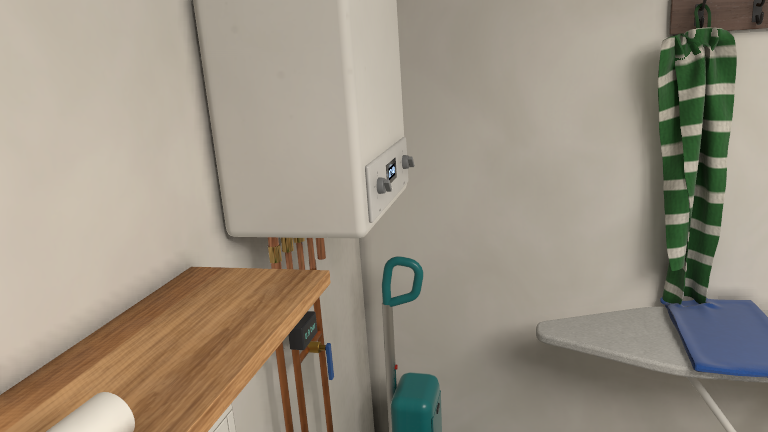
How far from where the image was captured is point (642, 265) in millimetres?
1864

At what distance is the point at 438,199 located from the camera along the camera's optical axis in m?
1.960

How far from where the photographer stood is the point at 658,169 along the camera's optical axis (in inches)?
69.81

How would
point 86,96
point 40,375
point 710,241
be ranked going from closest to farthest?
1. point 40,375
2. point 86,96
3. point 710,241

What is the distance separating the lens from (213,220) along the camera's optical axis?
113.4 cm

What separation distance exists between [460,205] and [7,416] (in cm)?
148.4

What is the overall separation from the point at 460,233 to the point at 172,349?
1.327m

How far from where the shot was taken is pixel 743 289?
1.812 metres

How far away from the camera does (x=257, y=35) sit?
1.037 m

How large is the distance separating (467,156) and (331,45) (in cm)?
96.0

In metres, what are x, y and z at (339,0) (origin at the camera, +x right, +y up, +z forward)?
(-0.074, 0.356, 0.988)

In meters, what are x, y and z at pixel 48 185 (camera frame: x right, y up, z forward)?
(-0.421, 0.038, 0.750)

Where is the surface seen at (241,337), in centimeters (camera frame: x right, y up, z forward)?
(-18.6, -15.9, 78.0)

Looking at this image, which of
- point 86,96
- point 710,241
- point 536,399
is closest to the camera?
point 86,96

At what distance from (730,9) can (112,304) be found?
1.655m

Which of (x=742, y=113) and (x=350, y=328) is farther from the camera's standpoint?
(x=350, y=328)

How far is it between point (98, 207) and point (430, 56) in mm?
1235

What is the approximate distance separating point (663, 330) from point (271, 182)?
47.87 inches

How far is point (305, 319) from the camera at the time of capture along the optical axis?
1365 millimetres

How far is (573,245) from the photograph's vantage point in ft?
6.226

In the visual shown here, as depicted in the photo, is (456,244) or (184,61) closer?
(184,61)

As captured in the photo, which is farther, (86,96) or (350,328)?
(350,328)

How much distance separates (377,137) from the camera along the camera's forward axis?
1.178m
